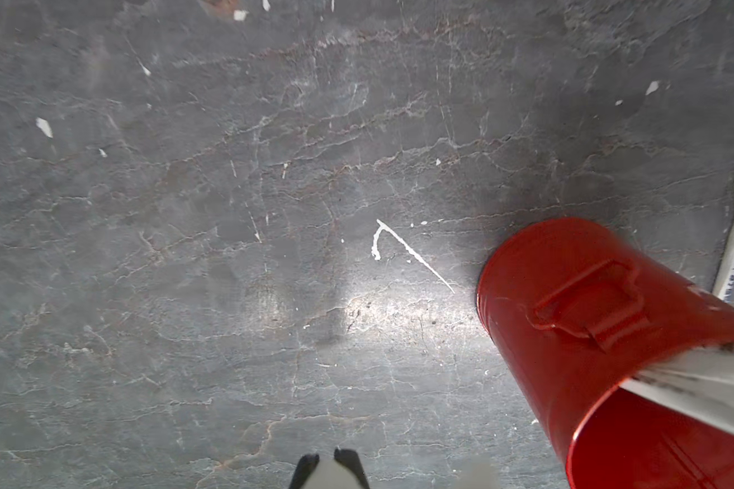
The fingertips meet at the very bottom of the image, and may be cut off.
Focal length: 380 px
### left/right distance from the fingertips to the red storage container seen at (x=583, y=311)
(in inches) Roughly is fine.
Right: 4 inches

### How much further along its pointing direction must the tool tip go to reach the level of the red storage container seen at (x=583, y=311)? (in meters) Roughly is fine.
About 0.07 meters

